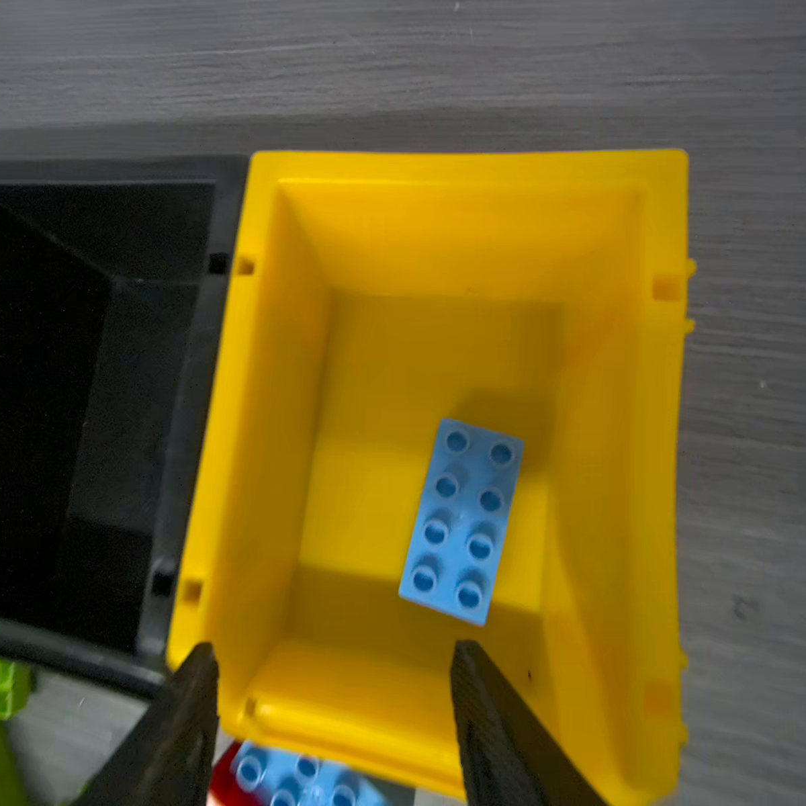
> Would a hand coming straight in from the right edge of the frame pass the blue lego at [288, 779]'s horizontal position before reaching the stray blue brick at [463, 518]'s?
no
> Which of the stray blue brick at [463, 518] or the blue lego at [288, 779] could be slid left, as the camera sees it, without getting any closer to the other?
the blue lego
